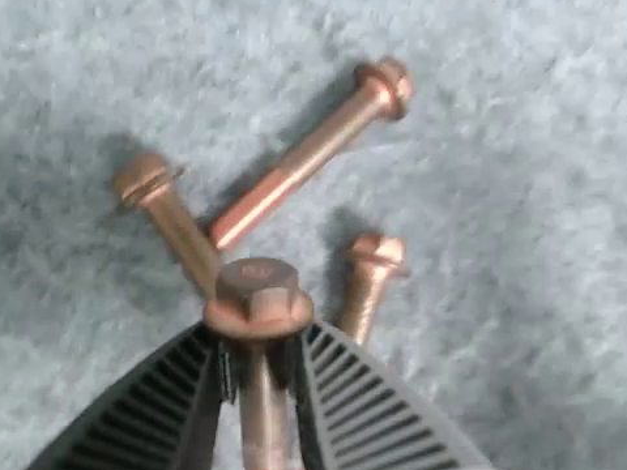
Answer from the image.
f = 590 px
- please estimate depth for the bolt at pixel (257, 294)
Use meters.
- ~0.107 m.
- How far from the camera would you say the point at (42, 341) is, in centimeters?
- ~14.9 cm.
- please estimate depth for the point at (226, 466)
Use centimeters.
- ~15.8 cm.
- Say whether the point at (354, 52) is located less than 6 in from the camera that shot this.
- No.
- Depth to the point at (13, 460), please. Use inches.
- ~5.6 in.
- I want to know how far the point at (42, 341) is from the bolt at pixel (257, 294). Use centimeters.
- ~7.5 cm.
